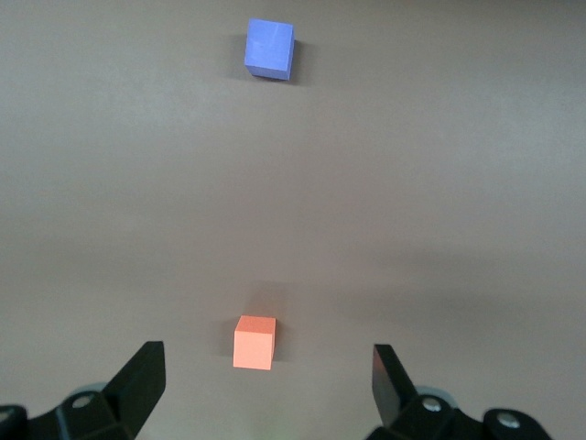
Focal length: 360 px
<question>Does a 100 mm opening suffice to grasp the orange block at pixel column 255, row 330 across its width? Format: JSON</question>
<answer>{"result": true}</answer>
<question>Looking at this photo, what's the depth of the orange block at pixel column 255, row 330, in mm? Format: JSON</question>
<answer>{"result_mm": 570}</answer>
